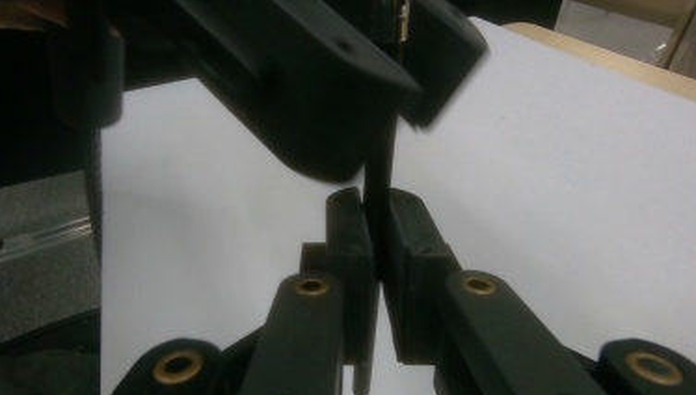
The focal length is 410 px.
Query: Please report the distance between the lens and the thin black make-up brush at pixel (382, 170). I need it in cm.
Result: 9.4 centimeters
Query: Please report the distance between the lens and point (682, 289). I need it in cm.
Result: 22.0 centimeters
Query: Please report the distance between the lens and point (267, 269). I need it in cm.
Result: 24.0 centimeters
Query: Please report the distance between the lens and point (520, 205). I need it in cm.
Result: 27.4 centimeters
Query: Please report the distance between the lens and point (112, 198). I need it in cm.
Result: 29.4 centimeters
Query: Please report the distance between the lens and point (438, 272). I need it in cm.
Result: 7.6 centimeters
